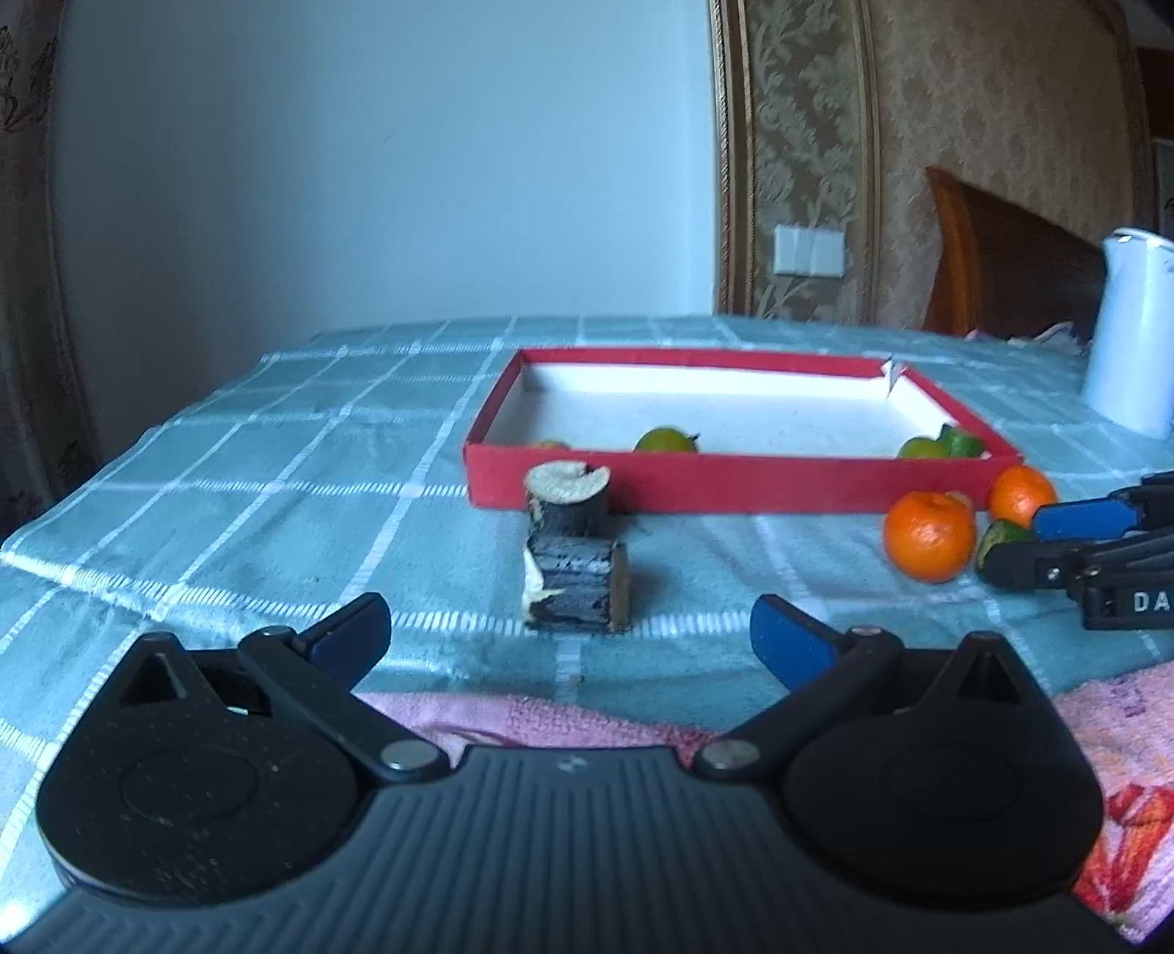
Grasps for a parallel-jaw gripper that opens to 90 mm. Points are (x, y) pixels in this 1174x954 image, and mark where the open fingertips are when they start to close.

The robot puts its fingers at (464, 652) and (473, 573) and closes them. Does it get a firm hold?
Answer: No

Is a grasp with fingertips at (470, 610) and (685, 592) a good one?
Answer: Yes

